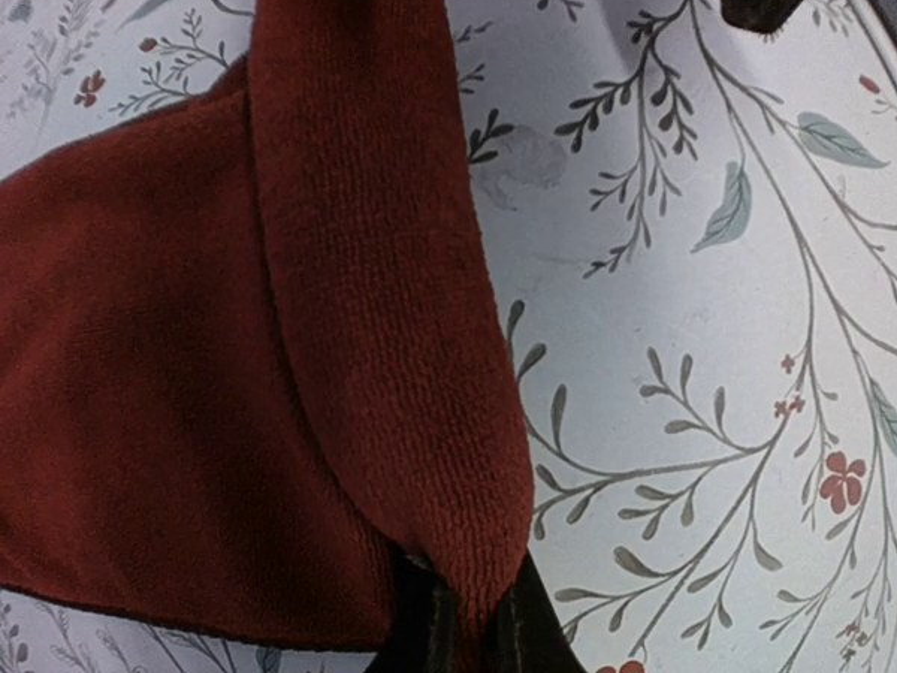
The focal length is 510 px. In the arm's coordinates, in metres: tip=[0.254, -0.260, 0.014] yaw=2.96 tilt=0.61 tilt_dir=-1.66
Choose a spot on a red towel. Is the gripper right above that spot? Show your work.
Red towel: at (257, 382)
Where the gripper would land: (476, 564)
Error right in the image ≈ -0.048 m
Error up in the image ≈ 0.037 m
Image right, in the arm's axes = (cos(yaw), sin(yaw)) = (cos(2.96), sin(2.96)) = (-0.984, 0.181)
Image up, in the arm's axes = (-sin(yaw), cos(yaw)) = (-0.181, -0.984)
Move = error right * image right + error up * image up = -0.048 * (-0.984, 0.181) + 0.037 * (-0.181, -0.984) = (0.041, -0.045) m
Target = tip + move = (0.254, -0.260) + (0.041, -0.045) = (0.295, -0.305) m
Length of the move = sqrt(0.041^2 + (-0.045)^2) = 0.061 m
Lined up (within 0.02 m)? 0.061 >= 0.02, so no
